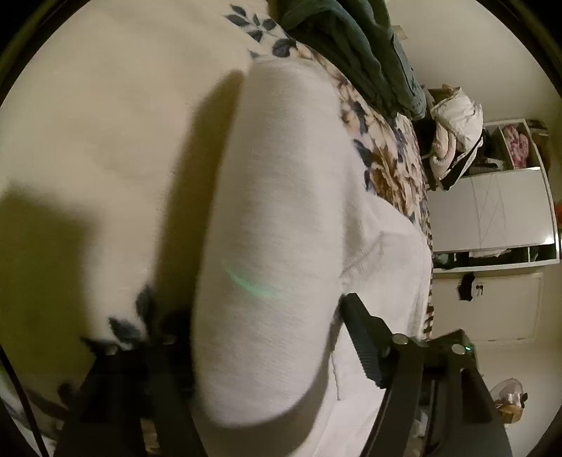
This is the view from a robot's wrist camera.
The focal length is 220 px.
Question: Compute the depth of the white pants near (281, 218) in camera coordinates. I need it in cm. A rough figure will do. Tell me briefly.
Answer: The distance from the camera to the white pants near (281, 218) is 7 cm.

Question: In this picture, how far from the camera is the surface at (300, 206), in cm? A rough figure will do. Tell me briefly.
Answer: Measured from the camera, the surface at (300, 206) is 7 cm away.

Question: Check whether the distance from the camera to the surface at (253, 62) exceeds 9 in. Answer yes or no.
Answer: No

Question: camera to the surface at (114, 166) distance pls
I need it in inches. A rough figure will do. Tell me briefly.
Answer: The z-distance from the camera to the surface at (114, 166) is 3 in.

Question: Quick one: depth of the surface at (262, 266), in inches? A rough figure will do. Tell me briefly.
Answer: The distance from the camera to the surface at (262, 266) is 3 in.

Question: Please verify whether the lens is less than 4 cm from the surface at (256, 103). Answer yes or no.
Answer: No

